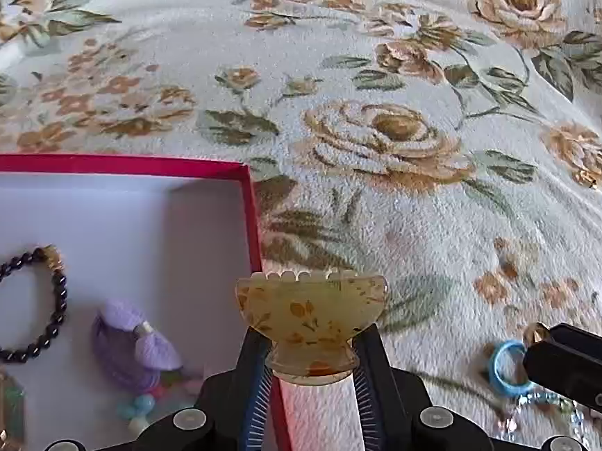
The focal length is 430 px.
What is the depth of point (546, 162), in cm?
39.9
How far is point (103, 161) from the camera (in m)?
0.242
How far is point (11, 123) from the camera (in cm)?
28.2
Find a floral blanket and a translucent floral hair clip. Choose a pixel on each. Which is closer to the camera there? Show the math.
Floral blanket: at (380, 0), depth ≈ 48.5 cm
Translucent floral hair clip: at (311, 316), depth ≈ 12.0 cm
Comparison: 12.0 < 48.5
Closer to the camera: translucent floral hair clip
